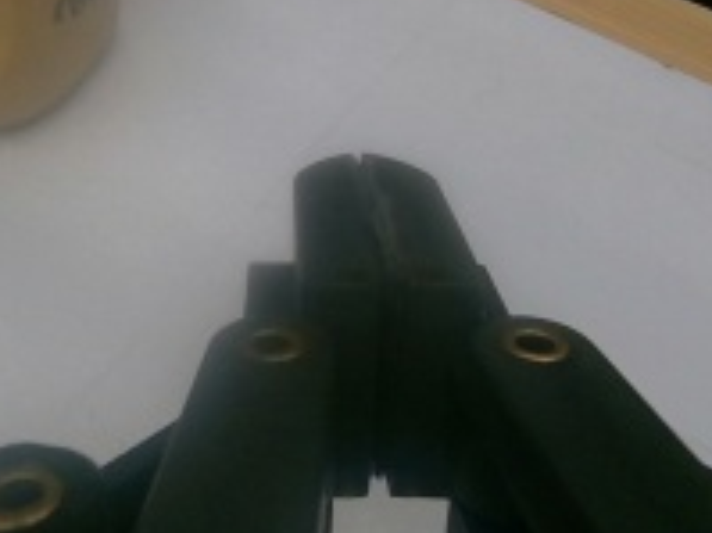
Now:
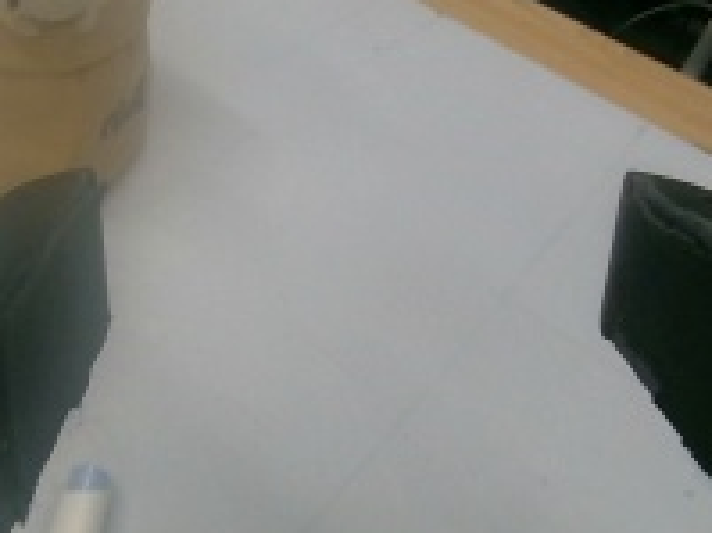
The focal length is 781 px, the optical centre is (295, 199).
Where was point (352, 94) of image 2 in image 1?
out of view
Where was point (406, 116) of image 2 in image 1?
out of view
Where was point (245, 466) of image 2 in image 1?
out of view
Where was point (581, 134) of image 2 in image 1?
out of view
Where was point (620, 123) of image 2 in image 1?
out of view
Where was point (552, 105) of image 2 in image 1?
out of view
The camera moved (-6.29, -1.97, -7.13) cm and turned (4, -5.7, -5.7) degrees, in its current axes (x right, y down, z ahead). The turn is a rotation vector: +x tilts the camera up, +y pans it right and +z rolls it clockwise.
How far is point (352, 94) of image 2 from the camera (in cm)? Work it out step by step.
Same point in image 1: out of view, so can't triangulate
Depth ≈ 35.4 cm
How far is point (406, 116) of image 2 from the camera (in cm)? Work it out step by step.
Same point in image 1: out of view, so can't triangulate
Depth ≈ 34.9 cm
